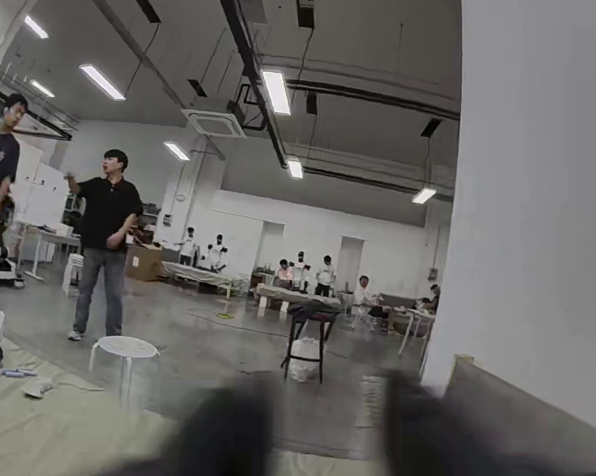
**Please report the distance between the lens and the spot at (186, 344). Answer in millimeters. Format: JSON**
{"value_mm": 3375}

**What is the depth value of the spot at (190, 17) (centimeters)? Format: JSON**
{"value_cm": 535.0}

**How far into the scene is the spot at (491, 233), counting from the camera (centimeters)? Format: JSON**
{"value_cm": 95.5}

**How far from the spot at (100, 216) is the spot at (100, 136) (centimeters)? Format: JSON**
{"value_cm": 845.8}

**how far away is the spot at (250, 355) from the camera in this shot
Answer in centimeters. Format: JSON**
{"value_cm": 354.5}

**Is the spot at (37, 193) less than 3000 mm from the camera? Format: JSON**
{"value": false}

